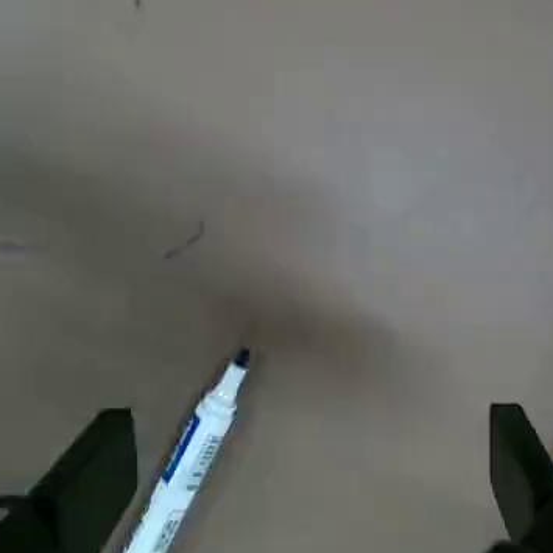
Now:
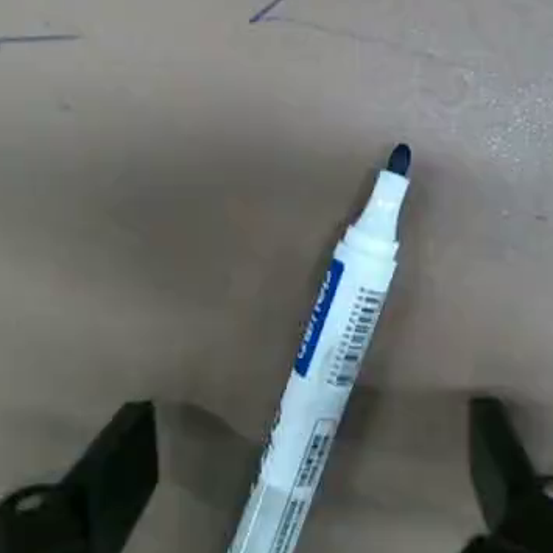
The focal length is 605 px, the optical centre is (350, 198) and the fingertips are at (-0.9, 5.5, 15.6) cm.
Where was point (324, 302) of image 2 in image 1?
[185, 440]
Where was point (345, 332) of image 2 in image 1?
[195, 459]
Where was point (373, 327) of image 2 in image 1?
[213, 455]
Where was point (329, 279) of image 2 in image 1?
[190, 426]
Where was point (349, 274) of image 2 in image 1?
[202, 426]
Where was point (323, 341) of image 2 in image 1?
[180, 465]
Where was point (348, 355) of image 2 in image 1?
[195, 473]
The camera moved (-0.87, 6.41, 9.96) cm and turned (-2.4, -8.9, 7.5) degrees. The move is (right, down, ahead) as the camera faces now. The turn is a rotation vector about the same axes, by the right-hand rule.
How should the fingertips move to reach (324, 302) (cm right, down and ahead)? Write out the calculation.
Same point in image 1: (185, 440)
Lens distortion: small
With the camera's turn undone = (185, 440) rotated by (2.4, 8.9, -7.5) degrees = (314, 418)
Shift in y = 418 - 302 = 116 px
Pixels from centre = 418 - 198 = 220 px
Depth = (focal length · move down - pixels from centre · move ahead) / shift = (605 · 6.41 - 220 · 9.96) / 116 = (3878.05 - 2191.2) / 116 = 1686.85 / 116 = 14.5 cm
Right of the camera = (x - centre x) · depth / focal length = (324 - 350) · 14.5 / 605 = -0.6 cm
Down from the camera = (y - centre y) · depth / focal length = (302 - 198) · 14.5 / 605 = 2.5 cm
Offset = (right, down, depth) - fingertips = (-0.6, 2.5, 14.5) - (-0.9, 5.5, 15.6) = (0.3, -3.0, -1.1) cm
Between the fingers? no
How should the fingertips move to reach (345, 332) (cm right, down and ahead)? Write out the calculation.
Same point in image 1: (195, 459)
Lens distortion: small
With the camera's turn undone = (195, 459) rotated by (2.4, 8.9, -7.5) degrees = (326, 435)
Shift in y = 435 - 332 = 103 px
Pixels from centre = 435 - 198 = 237 px
Depth = (focal length · move down - pixels from centre · move ahead) / shift = (605 · 6.41 - 237 · 9.96) / 103 = (3878.05 - 2360.52) / 103 = 1517.53 / 103 = 14.7 cm
Right of the camera = (x - centre x) · depth / focal length = (345 - 350) · 14.7 / 605 = -0.1 cm
Down from the camera = (y - centre y) · depth / focal length = (332 - 198) · 14.7 / 605 = 3.3 cm
Offset = (right, down, depth) - fingertips = (-0.1, 3.3, 14.7) - (-0.9, 5.5, 15.6) = (0.8, -2.2, -0.9) cm
Between the fingers? no
